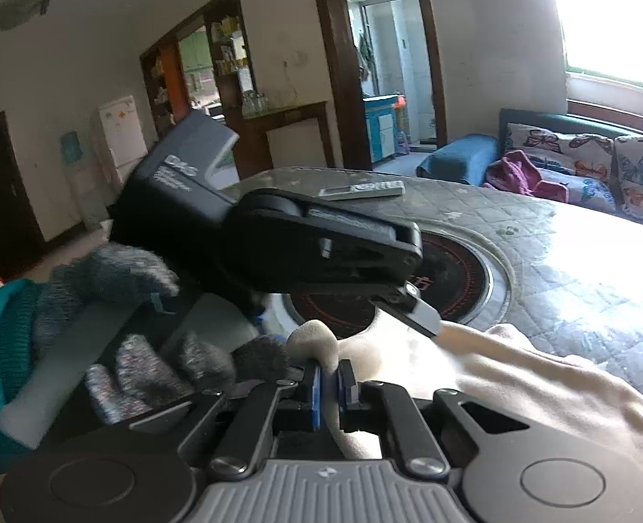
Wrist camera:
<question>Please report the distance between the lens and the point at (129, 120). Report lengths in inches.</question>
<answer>131.0 inches</answer>
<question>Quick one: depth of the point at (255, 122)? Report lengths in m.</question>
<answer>2.320 meters</answer>
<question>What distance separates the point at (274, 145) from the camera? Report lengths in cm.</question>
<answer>270.0 centimeters</answer>
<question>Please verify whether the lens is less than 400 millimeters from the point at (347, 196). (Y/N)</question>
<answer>N</answer>
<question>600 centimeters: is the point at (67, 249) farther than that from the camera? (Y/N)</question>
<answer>N</answer>
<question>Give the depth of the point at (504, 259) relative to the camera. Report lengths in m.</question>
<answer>0.357 meters</answer>
